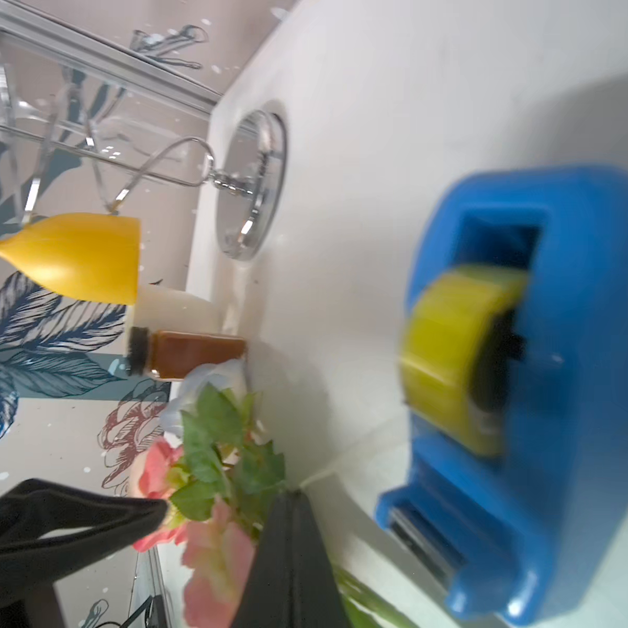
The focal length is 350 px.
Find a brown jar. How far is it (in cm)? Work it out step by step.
Location: (165, 354)
Edges: (128, 351), (226, 361)
Apparent span = √((226 - 128)² + (361 - 351)²) = 99 px
True span ≈ 8.7 cm
Depth = focal length × true span / apparent span = 350 × 8.7 / 99 = 30.8 cm
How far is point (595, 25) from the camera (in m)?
0.119
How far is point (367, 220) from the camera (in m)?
0.214
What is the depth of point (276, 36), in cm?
38.3
